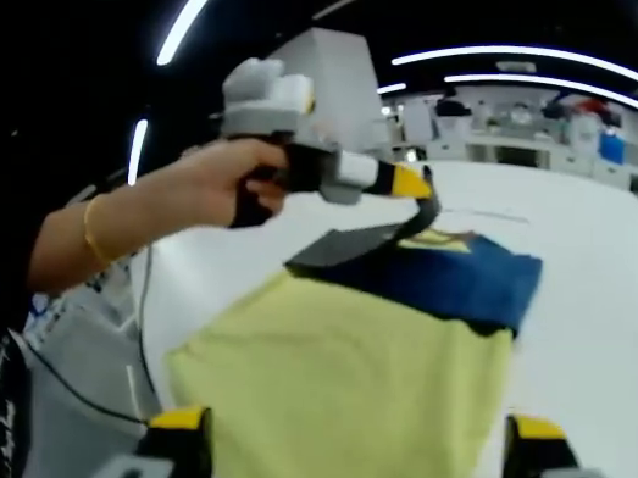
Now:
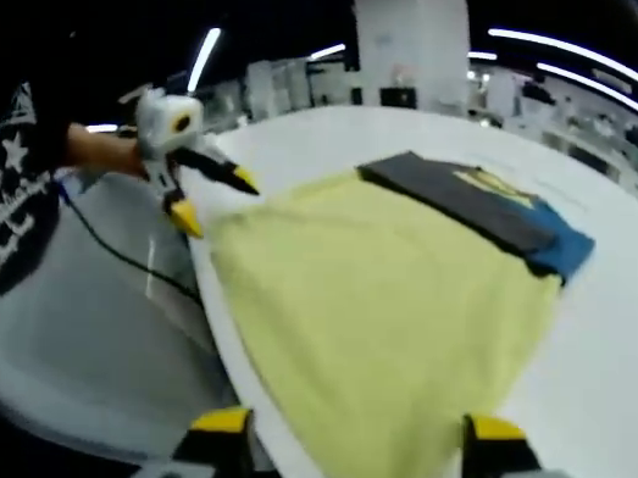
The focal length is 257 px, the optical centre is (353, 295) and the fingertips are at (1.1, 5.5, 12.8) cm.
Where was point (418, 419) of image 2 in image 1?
out of view
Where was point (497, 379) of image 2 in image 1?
[455, 471]
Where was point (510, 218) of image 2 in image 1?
[446, 275]
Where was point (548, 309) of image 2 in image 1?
[502, 371]
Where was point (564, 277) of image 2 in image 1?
[514, 327]
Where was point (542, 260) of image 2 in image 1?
[486, 317]
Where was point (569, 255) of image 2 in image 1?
[516, 293]
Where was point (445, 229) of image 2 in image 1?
[380, 316]
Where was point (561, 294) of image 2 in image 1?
[515, 346]
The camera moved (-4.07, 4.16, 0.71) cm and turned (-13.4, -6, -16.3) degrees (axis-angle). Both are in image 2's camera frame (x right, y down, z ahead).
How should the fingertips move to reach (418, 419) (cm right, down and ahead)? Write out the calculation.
In image 1: out of view, so can't triangulate
Depth by eye: about 12.8 cm
Right of the camera: about 3.7 cm
Down from the camera: about 6.9 cm
Offset = (right, down, depth) - fingertips = (3.7, 6.9, 12.8) - (1.1, 5.5, 12.8) = (2.6, 1.4, 0.0) cm
If I closed now, would that point be between the fingertips? maybe
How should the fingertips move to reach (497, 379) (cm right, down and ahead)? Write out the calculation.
In image 1: (455, 471)
Lens distortion: too large to triangulate
Depth by eye: about 13.6 cm
Right of the camera: about 9.0 cm
Down from the camera: about 5.3 cm
Offset = (right, down, depth) - fingertips = (9.0, 5.3, 13.6) - (1.1, 5.5, 12.8) = (7.9, -0.2, 0.8) cm
If I closed now, would that point be between the fingertips? no
